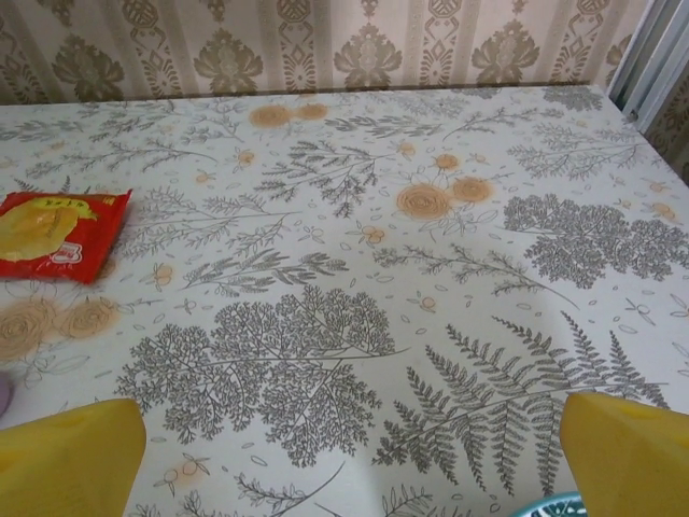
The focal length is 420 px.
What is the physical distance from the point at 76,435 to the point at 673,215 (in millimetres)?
380

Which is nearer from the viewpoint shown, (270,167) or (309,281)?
(309,281)

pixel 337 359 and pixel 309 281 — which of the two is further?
pixel 309 281

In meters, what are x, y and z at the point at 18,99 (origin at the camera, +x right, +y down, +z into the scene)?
(-0.349, -0.168, 0.441)

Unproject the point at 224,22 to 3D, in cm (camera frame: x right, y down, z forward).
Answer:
(-11.7, -22.3, 39.4)

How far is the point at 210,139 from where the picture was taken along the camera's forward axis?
1.252ft

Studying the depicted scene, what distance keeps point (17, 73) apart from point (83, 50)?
0.078 meters

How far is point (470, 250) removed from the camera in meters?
0.291

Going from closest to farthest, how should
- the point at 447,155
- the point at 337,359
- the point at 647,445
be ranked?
the point at 647,445 < the point at 337,359 < the point at 447,155

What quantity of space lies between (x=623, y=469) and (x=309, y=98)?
1.362 ft

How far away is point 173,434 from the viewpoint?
212 mm

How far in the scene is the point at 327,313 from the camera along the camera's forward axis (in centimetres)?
25.8

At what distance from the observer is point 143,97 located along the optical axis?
0.445 metres

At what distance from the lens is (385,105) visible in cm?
41.8

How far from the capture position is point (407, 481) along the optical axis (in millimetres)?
197

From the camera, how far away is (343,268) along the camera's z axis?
0.282 m

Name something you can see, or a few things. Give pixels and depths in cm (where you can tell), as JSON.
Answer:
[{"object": "purple case", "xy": [3, 393]}, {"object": "red snack packet", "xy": [54, 231], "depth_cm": 28.4}]

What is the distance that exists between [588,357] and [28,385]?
31.4 centimetres
